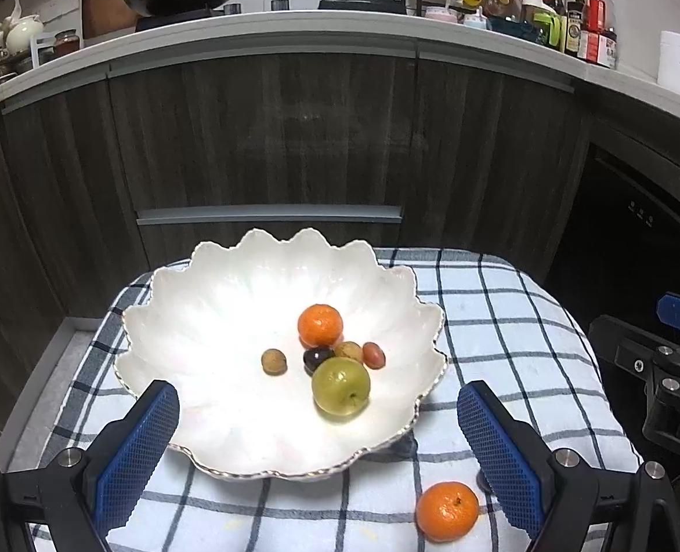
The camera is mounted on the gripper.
[request] At what distance from the camera does the surface at column 67, row 461 appear?
[reply] 58 mm
[request] What distance is the surface at column 114, row 10 from the camera at?
[reply] 762 mm
[request] What is the direct line distance between the surface at column 114, row 10 and the surface at column 67, row 461?
[reply] 1356 mm
